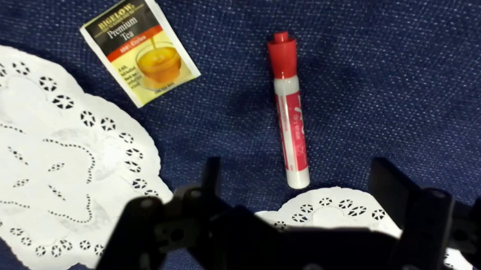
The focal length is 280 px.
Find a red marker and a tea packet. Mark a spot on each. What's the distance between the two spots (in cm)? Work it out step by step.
Red marker: pixel (281, 47), depth ≈ 16.4 cm
Tea packet: pixel (129, 35), depth ≈ 17.6 cm
Offset in the image plane ≈ 9.6 cm
Depth offset = 17.6 - 16.4 = 1.2 cm
Straight-line distance = sqrt(offset in the image plane^2 + depth offset^2) = sqrt(9.6^2 + 1.2^2) = 9.7 cm
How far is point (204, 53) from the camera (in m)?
0.180
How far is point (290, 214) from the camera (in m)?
0.247
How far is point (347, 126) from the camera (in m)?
0.203
